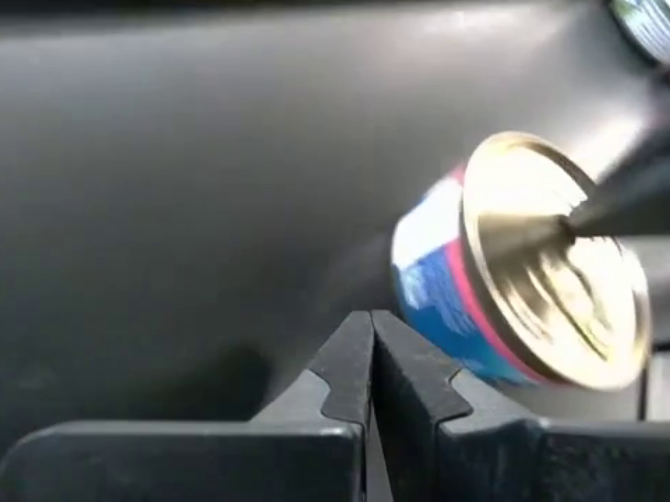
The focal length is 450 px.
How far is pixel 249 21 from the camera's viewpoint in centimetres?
17.1

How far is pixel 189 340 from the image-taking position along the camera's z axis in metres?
0.121

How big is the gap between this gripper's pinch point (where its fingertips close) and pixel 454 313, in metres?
0.032

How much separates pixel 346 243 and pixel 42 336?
0.306 ft

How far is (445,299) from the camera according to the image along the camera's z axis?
13.2 cm

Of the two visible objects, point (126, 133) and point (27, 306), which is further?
point (126, 133)

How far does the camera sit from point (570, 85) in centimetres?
28.7

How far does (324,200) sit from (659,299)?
0.209 metres

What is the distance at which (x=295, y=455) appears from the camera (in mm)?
34

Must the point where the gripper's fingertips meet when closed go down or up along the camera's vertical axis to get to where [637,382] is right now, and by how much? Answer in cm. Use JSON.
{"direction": "down", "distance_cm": 4.2}

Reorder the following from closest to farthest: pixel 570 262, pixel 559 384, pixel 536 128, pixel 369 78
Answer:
pixel 559 384 < pixel 570 262 < pixel 369 78 < pixel 536 128

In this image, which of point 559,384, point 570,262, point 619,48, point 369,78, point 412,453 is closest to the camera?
point 412,453

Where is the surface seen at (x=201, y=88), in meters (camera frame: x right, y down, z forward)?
(-0.044, -0.054, 0.151)

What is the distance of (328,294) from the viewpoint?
148 millimetres

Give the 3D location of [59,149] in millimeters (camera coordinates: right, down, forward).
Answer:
(-75, -28, 122)

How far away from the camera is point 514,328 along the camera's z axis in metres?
0.120

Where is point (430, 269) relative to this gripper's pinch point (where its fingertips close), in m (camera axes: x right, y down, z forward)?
(0.020, -0.014, 0.028)

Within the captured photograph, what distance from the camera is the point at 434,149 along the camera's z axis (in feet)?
0.653

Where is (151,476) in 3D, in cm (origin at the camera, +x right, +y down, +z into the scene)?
(-1.4, 1.8, 3.5)

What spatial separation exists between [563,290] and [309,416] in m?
0.110

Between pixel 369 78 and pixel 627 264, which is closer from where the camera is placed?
pixel 627 264

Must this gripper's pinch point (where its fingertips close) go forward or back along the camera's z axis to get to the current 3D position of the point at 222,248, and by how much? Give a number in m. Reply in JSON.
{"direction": "forward", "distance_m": 0.026}

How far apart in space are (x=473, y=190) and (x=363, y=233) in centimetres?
4.4

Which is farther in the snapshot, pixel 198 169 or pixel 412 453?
pixel 198 169

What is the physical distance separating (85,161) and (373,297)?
97 millimetres

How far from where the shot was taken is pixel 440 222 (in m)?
0.138

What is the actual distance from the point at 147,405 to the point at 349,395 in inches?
2.73
